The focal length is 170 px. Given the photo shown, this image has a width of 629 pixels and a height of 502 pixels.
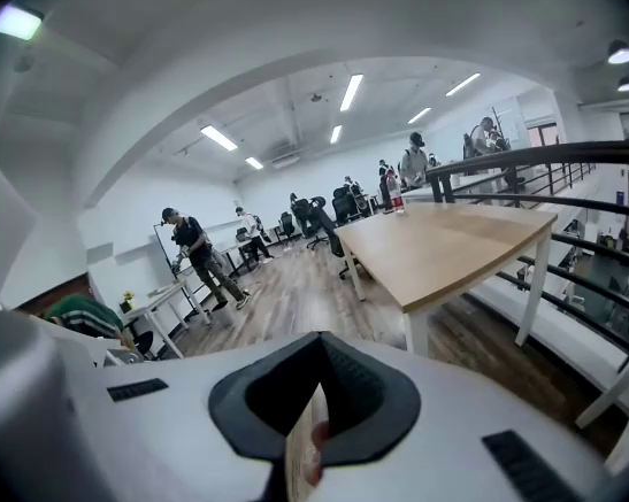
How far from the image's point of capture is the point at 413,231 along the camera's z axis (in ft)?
2.515

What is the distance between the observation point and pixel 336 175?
18.854 ft

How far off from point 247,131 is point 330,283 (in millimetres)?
4127

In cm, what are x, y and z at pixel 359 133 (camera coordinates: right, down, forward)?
(157.9, -419.0, 536.3)

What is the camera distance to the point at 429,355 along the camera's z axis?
853 millimetres

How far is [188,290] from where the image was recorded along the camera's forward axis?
2.202 m

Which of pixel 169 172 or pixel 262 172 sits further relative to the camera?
pixel 262 172

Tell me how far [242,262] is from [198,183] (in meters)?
2.676

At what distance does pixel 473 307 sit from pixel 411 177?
2068mm

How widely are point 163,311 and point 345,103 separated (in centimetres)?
518.3

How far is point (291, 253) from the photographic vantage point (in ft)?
15.825

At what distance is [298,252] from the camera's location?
4.677 metres

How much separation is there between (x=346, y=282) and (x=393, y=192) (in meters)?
1.286

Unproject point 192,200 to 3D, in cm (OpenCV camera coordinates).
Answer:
(-299.8, -122.5, 369.1)

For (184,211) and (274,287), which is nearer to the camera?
(274,287)

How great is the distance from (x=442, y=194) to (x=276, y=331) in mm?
2042

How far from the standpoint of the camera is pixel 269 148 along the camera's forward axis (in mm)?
5171

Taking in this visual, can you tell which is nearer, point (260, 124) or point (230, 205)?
point (260, 124)

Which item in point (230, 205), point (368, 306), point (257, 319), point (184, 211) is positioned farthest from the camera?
point (230, 205)

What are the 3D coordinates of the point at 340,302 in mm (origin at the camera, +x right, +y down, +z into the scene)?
(281, 555, 1804)

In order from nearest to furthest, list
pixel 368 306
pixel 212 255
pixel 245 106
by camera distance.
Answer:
1. pixel 368 306
2. pixel 212 255
3. pixel 245 106

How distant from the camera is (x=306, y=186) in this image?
19.343ft

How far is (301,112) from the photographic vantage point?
12.293 ft
